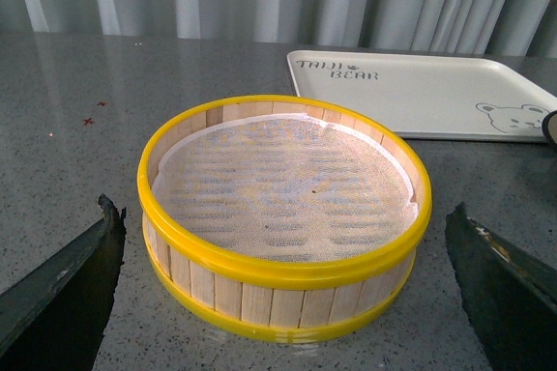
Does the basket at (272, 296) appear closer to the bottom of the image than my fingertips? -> yes
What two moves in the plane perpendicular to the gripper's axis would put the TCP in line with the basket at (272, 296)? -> right: 0.5 cm; down: 11.1 cm
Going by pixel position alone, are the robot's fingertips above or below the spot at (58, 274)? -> above
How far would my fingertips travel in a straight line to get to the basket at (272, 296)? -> 12.9 cm
